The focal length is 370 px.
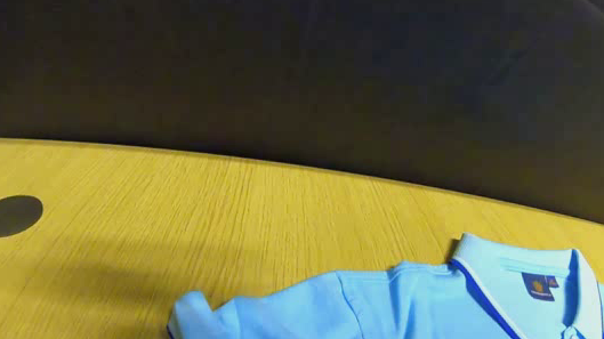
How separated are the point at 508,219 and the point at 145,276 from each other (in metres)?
0.329

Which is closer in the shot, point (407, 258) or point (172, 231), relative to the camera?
point (172, 231)

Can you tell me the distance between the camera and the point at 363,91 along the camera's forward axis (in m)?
0.257

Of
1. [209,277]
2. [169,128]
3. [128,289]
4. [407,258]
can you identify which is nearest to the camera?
[128,289]

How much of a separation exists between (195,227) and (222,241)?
21 millimetres

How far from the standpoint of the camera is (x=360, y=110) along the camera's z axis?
0.270 m

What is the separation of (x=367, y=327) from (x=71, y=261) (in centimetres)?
17.5

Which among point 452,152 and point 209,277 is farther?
point 452,152

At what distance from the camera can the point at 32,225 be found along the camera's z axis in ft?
0.636

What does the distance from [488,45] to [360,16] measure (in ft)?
0.308

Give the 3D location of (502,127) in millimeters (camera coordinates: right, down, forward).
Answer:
(167, -46, 272)

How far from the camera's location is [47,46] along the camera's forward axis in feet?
0.689

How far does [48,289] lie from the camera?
156mm

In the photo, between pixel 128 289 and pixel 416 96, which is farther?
pixel 416 96

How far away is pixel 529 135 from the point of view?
0.276 metres

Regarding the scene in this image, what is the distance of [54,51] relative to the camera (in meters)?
0.215

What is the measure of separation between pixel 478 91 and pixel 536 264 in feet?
0.535

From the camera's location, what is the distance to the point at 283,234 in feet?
0.800

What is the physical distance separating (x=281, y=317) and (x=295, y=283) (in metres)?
0.035

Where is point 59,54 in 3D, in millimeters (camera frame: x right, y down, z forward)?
(-169, -106, 218)

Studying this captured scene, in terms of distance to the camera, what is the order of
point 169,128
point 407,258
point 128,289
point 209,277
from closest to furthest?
point 128,289 → point 209,277 → point 407,258 → point 169,128

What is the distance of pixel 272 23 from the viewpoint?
21.7 cm

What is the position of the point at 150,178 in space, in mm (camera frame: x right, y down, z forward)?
(-114, 5, 264)
